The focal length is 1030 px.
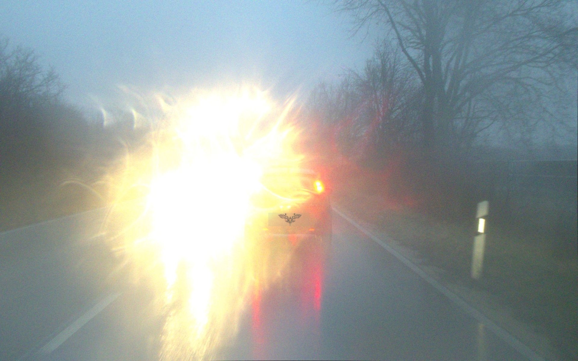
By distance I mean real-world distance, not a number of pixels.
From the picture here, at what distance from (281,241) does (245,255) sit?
687 millimetres

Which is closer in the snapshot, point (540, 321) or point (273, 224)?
point (540, 321)

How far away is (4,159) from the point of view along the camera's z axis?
3755 centimetres

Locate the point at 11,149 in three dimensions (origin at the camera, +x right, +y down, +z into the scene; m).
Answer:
(-10.35, -1.00, 38.70)

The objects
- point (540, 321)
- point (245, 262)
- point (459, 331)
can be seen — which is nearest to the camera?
point (540, 321)

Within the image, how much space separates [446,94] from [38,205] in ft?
48.2

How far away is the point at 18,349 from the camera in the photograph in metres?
8.33

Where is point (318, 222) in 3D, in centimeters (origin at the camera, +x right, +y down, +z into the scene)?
(56, 81, 1851)

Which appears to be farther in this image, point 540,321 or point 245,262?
point 245,262

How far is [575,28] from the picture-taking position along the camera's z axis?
17.0m

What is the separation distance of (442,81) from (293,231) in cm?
1350

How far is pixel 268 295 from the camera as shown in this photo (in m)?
18.5

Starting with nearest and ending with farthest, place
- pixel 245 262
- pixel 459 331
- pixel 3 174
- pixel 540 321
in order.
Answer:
1. pixel 540 321
2. pixel 459 331
3. pixel 245 262
4. pixel 3 174

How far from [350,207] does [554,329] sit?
8.86 m

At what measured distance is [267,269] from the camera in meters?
18.5

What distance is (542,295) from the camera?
454 inches

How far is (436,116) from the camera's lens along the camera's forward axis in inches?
1442

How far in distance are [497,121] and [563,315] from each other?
736 inches

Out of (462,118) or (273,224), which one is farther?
(462,118)

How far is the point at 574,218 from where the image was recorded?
71.2 feet

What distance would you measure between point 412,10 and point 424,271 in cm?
1767

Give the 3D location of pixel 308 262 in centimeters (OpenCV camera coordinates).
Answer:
(38, 153, 1851)

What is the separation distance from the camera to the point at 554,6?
2820 centimetres
